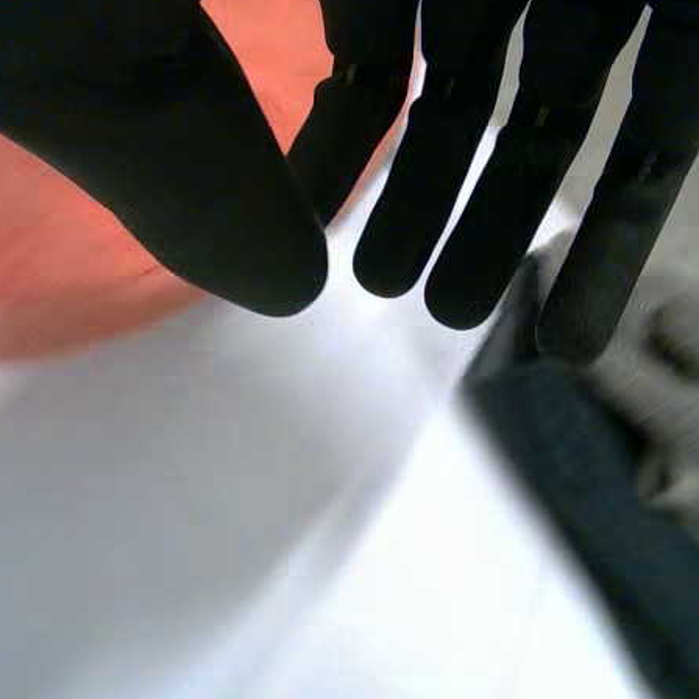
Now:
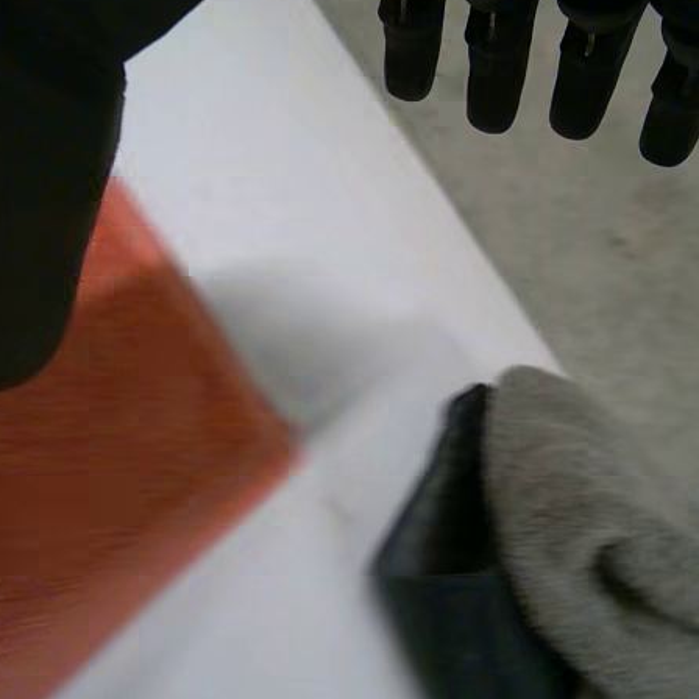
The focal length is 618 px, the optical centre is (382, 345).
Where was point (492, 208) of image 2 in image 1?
hidden
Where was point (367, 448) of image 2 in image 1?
hidden
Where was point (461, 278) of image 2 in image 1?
hidden
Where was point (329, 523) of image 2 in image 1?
[422, 356]
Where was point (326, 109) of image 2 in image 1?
hidden
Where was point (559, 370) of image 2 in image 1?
hidden
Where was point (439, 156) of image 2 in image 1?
hidden
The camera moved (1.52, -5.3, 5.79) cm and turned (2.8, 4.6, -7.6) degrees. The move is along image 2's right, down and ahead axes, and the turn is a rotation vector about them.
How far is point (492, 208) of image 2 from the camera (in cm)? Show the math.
Match in image 1: hidden, so can't triangulate
Depth by eye ≈ 59.7 cm
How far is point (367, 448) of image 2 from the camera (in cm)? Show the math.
Match in image 1: hidden, so can't triangulate
Depth by eye ≈ 30.4 cm
